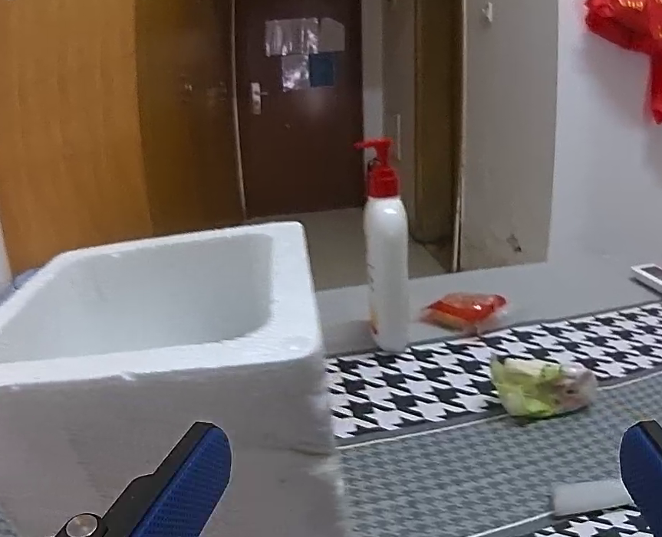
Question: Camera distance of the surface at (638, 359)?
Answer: 14.9 inches

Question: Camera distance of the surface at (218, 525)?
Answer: 7.0 inches

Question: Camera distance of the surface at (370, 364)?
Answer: 17.2 inches

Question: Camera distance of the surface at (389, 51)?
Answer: 131.4 inches

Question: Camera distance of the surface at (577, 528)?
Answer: 8.9 inches

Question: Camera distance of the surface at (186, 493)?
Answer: 3.6 inches

